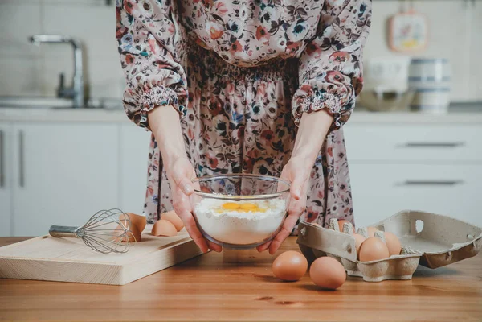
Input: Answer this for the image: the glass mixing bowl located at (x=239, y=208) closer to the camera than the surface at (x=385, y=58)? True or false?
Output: True
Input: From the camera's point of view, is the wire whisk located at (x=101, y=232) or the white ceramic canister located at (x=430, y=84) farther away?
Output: The more distant is the white ceramic canister.
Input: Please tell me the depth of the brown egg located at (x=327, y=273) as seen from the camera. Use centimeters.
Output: 129.4 centimeters, roughly.
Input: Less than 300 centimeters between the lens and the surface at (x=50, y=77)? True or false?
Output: False
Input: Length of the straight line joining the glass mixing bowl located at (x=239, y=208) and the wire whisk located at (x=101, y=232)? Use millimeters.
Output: Roughly 338 millimeters.
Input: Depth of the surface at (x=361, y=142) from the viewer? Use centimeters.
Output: Roughly 303.6 centimeters from the viewpoint.
